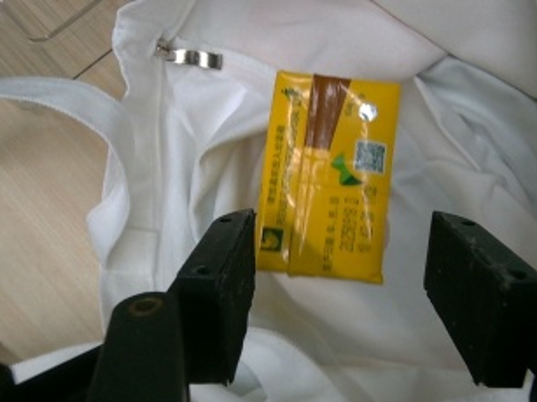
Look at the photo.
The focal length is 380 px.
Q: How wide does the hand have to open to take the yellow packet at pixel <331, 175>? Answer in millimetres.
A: I'd say 38 millimetres.
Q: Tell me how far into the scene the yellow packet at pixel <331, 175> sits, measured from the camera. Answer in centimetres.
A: 11.4 centimetres.
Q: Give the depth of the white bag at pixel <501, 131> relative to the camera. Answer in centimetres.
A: Looks like 21.5 centimetres.
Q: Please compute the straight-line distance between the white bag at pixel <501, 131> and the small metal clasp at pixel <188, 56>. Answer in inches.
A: Just about 7.1 inches.
